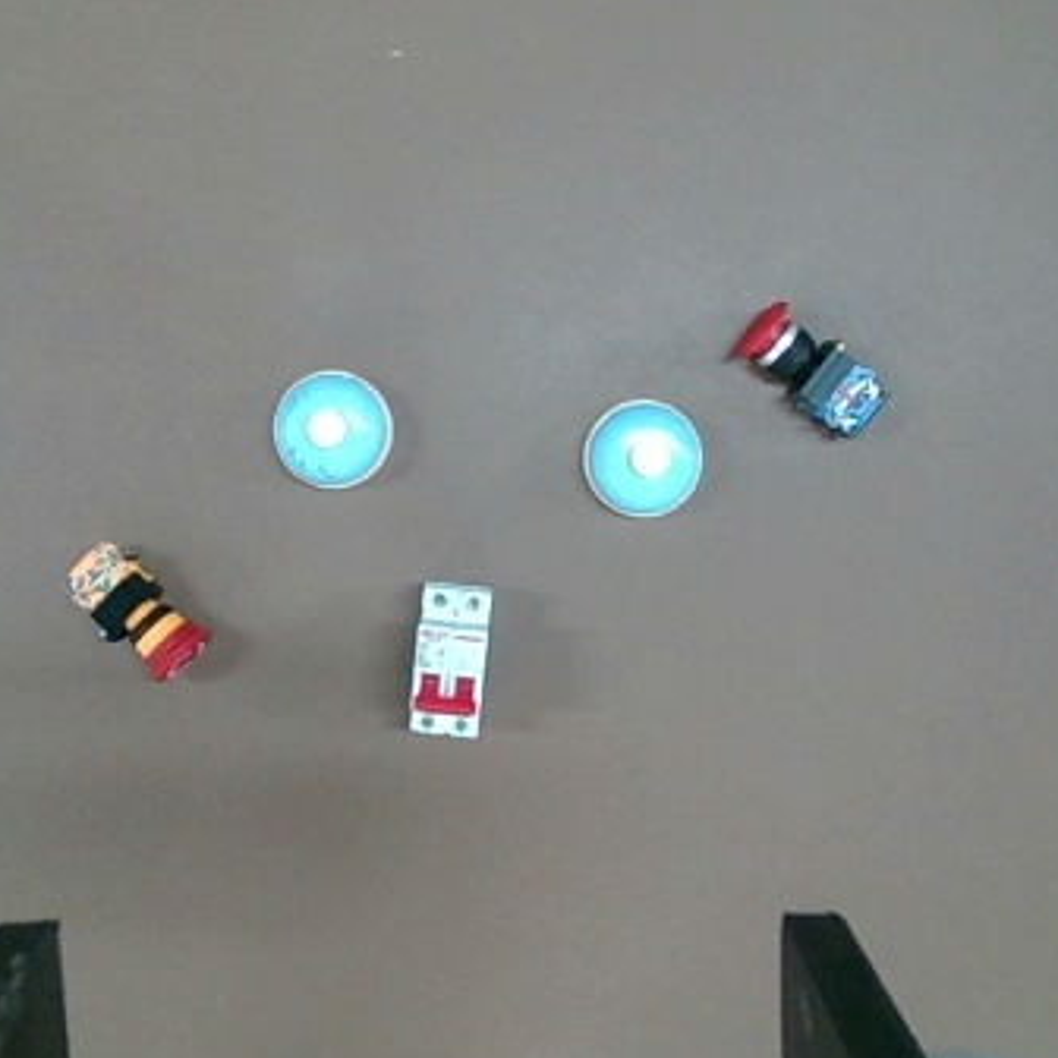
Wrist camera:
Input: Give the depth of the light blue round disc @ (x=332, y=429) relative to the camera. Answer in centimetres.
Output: 63.6 centimetres
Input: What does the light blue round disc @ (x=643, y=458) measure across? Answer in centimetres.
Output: 6.1 centimetres
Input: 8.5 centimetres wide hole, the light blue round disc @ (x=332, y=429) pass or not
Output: Yes
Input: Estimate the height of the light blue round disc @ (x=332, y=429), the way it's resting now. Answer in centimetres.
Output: 3.4 centimetres
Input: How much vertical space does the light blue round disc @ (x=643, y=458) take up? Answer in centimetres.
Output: 3.9 centimetres
